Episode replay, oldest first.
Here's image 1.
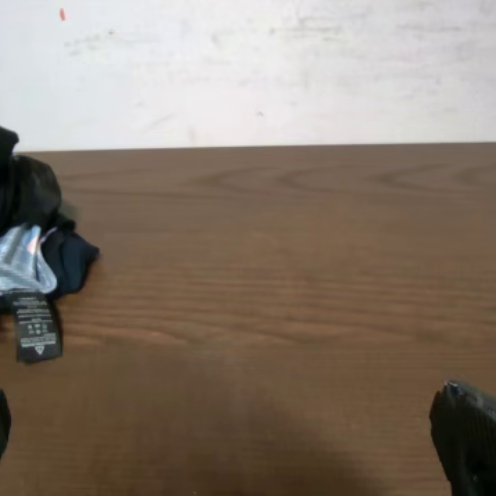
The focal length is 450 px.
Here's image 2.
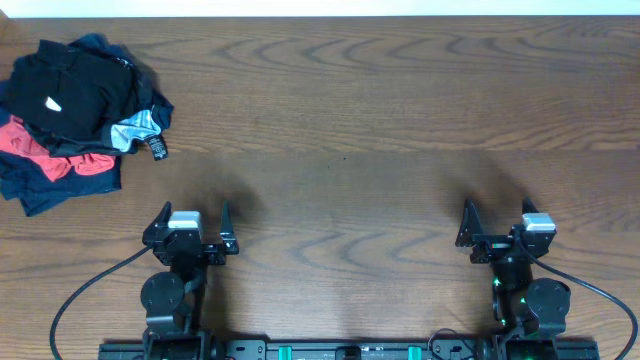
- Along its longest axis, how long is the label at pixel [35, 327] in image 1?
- 0.049 metres
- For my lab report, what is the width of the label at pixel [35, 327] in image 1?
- 0.028 metres
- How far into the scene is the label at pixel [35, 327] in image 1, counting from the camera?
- 0.302 metres
